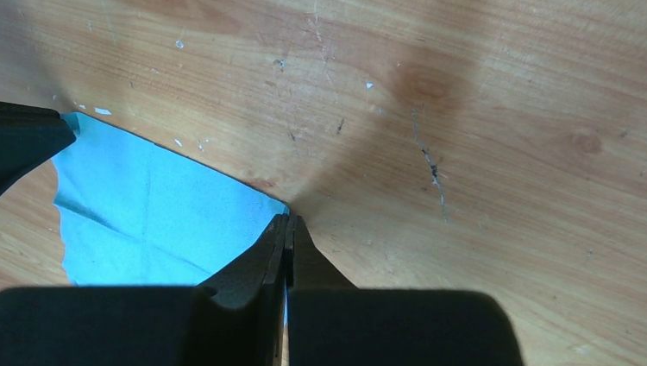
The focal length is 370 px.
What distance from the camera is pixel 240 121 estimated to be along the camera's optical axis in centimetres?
13.7

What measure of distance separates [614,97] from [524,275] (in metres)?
0.066

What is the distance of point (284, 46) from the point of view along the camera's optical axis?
119mm

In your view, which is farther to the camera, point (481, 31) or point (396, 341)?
point (481, 31)

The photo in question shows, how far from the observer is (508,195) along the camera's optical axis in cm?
12.3

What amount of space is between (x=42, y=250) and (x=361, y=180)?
21.6 centimetres

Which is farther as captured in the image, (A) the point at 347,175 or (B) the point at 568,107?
(A) the point at 347,175

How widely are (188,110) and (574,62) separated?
126mm

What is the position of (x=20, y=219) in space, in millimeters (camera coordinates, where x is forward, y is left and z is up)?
(215, 185, -22)

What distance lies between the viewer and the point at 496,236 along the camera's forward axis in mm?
131

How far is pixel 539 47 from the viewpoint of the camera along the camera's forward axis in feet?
0.329

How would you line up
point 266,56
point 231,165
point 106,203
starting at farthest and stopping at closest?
point 106,203 → point 231,165 → point 266,56

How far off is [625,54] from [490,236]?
0.065 meters

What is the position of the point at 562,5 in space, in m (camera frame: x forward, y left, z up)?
(0.095, -0.060, 0.044)

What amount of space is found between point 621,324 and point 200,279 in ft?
0.572

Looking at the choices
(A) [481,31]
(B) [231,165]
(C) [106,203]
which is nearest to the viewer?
(A) [481,31]

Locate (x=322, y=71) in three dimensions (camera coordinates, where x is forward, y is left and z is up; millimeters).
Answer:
(119, 1, 36)

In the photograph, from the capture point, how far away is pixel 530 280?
136mm

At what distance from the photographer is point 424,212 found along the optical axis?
13.4 centimetres

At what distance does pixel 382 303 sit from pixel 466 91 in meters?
0.094

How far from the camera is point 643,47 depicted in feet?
0.311

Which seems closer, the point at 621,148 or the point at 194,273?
the point at 621,148

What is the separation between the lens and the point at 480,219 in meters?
0.130
